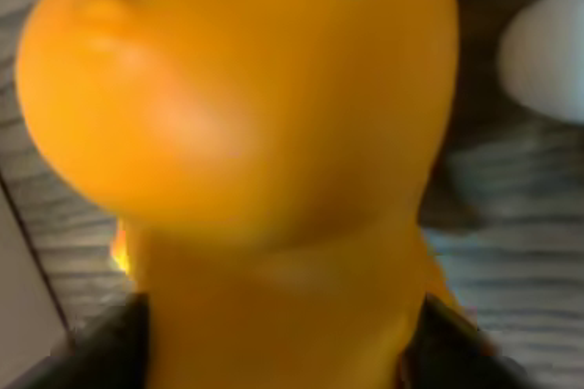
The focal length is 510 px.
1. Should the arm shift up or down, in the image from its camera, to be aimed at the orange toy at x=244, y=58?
up
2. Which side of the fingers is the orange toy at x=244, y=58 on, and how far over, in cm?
left 0.3
